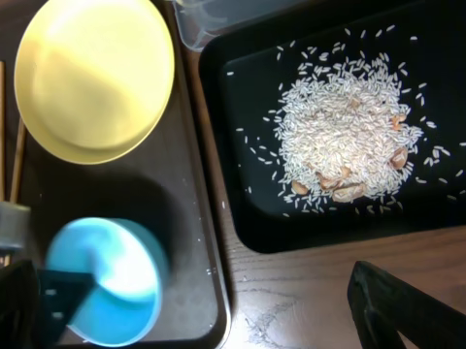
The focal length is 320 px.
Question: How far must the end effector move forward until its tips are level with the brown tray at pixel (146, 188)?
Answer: 0.218 m

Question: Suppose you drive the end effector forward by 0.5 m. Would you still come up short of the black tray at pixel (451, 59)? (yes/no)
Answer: no

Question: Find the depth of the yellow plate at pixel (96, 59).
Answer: 0.336 m

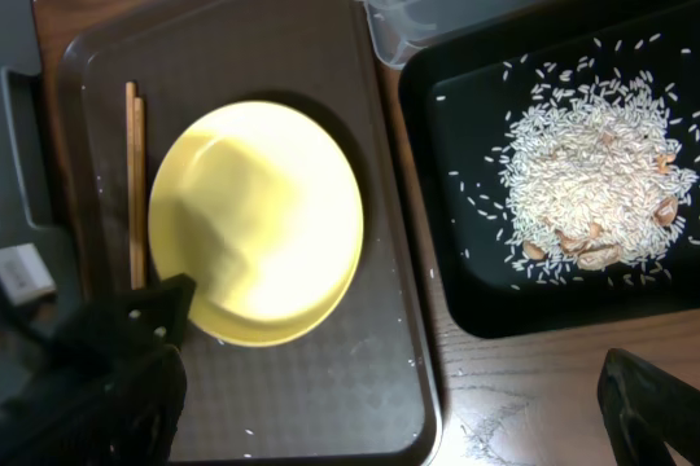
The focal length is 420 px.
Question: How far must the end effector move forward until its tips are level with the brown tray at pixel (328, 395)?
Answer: 0.175 m

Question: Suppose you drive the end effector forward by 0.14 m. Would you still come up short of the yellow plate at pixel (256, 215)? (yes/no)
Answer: yes

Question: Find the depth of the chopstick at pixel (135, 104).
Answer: 0.367 m

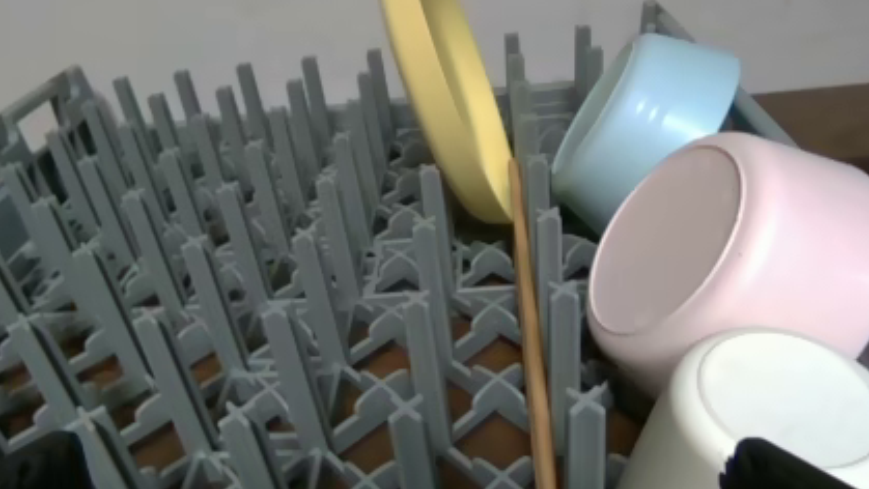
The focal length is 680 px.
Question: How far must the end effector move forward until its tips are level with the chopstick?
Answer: 0.179 m

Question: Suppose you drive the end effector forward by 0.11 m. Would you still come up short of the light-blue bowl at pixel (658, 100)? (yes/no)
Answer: yes

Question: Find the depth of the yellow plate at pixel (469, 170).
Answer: 0.333 m

